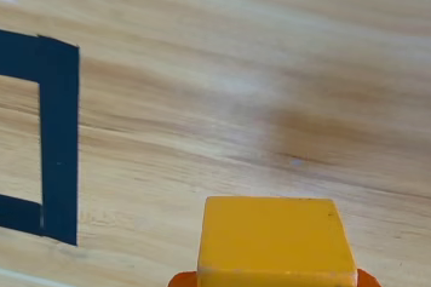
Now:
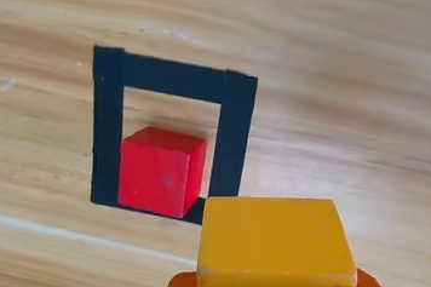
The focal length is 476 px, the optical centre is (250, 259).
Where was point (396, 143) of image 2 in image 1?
[265, 135]
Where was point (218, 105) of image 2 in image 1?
[36, 85]
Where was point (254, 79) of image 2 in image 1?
[75, 48]
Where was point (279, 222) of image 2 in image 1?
moved
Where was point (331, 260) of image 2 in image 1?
moved
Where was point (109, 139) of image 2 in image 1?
out of view
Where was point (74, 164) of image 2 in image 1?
out of view
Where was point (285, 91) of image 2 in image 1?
[116, 65]
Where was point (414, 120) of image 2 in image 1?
[286, 105]
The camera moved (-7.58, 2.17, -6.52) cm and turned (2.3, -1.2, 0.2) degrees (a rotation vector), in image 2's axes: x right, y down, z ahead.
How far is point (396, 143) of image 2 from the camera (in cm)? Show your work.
Match in image 1: (265, 135)
Lens distortion: small
With the camera's turn undone = (265, 135) rotated by (-2.3, 1.2, -0.2) degrees = (274, 155)
Parallax in x = 274 − 396 = -122 px
Pixels from centre = 274 − 250 = 24 px
Depth = (focal length × move right − pixels from centre × move ahead) / parallax = (476 × (-7.58) − 24 × (-6.52)) / (-122) = (-3608.08 − (-156.48)) / (-122) = -3451.6 / (-122) = 28.3 cm
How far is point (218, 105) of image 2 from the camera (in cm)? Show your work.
Match in image 1: (36, 85)
Lens distortion: small
With the camera's turn undone = (36, 85) rotated by (-2.3, 1.2, -0.2) degrees = (50, 109)
Parallax in x = 50 − 218 = -168 px
Pixels from centre = 50 − 250 = -200 px
Depth = (focal length × move right − pixels from centre × move ahead) / parallax = (476 × (-7.58) − (-200) × (-6.52)) / (-168) = (-3608.08 − 1304) / (-168) = -4912.08 / (-168) = 29.2 cm
